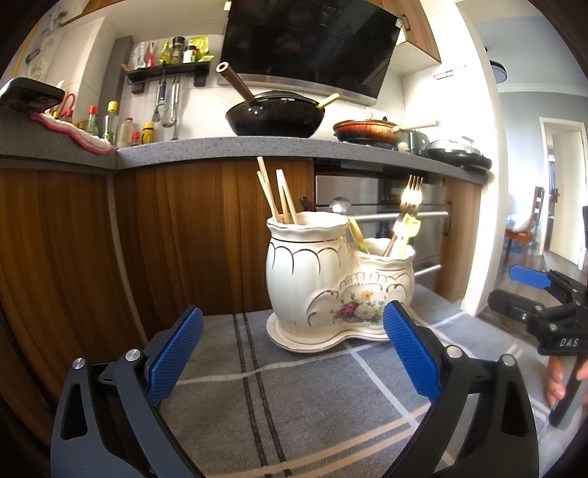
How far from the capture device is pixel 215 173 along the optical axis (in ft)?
1.448

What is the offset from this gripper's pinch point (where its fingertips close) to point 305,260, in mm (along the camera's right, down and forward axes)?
(10, -19, 72)

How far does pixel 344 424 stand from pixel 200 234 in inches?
17.15

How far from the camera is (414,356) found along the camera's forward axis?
0.069 meters

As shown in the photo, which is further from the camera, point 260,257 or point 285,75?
point 285,75

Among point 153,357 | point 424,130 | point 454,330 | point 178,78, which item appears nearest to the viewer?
point 153,357

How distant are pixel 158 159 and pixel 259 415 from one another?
0.445 metres

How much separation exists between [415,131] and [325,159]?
3.078 feet

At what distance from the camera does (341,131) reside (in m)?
0.884

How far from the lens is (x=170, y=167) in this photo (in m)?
0.401

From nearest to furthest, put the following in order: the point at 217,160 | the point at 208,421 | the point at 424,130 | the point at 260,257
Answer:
the point at 208,421 → the point at 217,160 → the point at 260,257 → the point at 424,130

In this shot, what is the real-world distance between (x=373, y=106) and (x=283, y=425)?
151.8cm

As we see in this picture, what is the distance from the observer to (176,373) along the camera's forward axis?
0.072 m

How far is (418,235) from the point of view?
0.722 metres

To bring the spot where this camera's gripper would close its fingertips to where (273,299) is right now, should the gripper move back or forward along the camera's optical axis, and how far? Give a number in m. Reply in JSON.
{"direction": "forward", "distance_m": 0.100}

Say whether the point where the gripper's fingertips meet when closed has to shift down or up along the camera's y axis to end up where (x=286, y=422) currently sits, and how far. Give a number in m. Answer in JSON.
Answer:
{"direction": "down", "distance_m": 0.120}

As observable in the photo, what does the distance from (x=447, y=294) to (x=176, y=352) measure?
3.941 feet

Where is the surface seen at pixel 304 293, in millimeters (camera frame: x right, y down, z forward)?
(9, 47, 207)

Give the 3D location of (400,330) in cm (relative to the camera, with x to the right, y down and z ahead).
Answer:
(4.5, 3.7, 8.4)

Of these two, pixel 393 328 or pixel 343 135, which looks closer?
pixel 393 328

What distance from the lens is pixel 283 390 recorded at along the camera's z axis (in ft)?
0.619

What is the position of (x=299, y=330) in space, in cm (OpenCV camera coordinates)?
(0.5, 9.4, 23.0)

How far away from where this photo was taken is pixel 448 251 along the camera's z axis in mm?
835

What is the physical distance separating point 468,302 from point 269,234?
1.258 m

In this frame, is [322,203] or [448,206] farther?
[448,206]

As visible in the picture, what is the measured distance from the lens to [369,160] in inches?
21.37

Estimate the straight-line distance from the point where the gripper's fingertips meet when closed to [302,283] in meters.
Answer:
0.075
